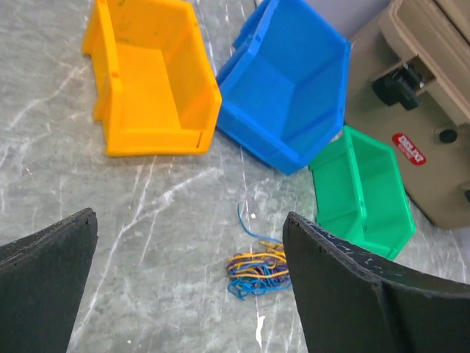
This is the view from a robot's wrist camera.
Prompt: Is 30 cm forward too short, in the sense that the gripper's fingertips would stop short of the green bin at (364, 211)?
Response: no

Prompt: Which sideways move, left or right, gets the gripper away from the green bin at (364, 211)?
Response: left

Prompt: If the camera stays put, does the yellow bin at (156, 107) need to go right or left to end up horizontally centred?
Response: right

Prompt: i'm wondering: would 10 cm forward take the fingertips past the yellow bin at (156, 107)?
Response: no

